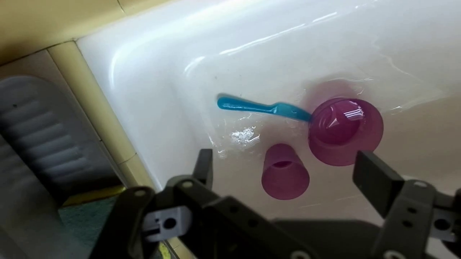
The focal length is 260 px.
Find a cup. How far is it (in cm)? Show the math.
Position in the image: (285, 176)
Opposite edges: (267, 150), (296, 197)
Span in pixels = √((296 - 267)² + (197 - 150)²) = 55 px
Physical span ≈ 9.8 cm
Distance = focal length · physical span / span in pixels = 260 · 9.8 / 55 = 46.3 cm
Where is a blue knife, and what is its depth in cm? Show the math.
Position in the image: (263, 106)
Opposite edges: (217, 100), (311, 115)
Span in pixels = √((311 - 217)² + (115 - 100)²) = 95 px
Physical span ≈ 16.6 cm
Distance = focal length · physical span / span in pixels = 260 · 16.6 / 95 = 45.4 cm
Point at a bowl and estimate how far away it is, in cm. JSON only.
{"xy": [345, 133], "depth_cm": 47.3}
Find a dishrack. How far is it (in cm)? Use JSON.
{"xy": [40, 122], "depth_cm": 24.9}
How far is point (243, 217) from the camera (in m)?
0.09
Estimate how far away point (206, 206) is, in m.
0.09
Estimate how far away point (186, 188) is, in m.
0.11
